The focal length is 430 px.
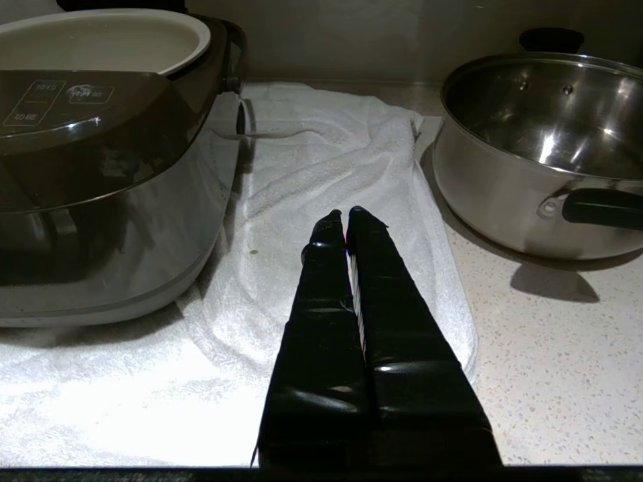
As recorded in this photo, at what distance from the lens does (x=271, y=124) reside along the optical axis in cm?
55.6

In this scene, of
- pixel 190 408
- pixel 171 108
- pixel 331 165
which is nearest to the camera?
pixel 171 108

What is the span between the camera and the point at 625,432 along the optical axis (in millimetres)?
305

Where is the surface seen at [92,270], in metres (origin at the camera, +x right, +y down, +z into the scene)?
(-0.147, 0.019, 0.276)

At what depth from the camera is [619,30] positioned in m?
0.528

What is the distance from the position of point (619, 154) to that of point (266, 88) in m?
0.434

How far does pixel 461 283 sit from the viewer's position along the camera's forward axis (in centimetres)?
39.4

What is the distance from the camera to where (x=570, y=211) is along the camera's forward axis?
302 millimetres

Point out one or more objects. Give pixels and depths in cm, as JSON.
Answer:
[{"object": "cooker", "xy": [47, 181], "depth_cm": 22.8}]

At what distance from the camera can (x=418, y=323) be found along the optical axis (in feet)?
0.285

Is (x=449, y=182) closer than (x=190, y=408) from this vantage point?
No

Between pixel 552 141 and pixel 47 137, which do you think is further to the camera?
pixel 552 141

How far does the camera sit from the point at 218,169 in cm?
35.4

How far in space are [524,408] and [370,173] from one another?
282 mm

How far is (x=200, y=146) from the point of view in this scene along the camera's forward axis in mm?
293

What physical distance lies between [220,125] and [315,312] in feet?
0.969

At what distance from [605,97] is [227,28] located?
401mm

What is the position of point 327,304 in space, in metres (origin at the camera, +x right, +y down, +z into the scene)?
(0.001, 0.014, 0.093)
